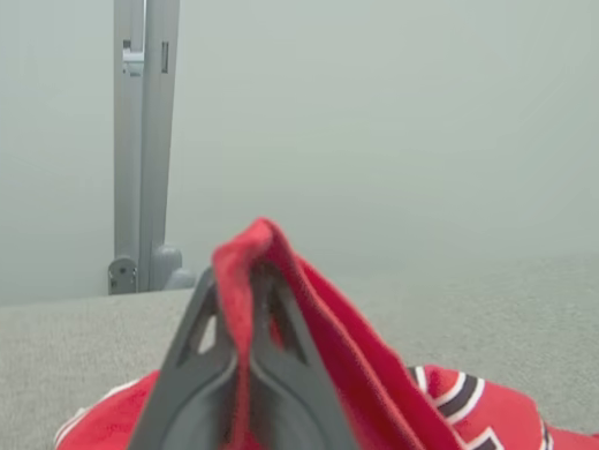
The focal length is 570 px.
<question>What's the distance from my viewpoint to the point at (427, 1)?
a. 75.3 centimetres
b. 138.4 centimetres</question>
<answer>a.</answer>
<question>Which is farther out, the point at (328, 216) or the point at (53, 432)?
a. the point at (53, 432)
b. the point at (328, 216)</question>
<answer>b.</answer>
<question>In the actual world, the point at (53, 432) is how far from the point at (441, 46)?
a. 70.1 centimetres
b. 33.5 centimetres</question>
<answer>a.</answer>
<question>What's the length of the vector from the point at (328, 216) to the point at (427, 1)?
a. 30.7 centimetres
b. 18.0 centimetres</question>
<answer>a.</answer>
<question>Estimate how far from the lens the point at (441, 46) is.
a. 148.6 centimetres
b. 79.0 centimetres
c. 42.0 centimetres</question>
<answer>b.</answer>
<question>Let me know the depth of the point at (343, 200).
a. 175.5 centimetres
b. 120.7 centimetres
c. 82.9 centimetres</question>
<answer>c.</answer>
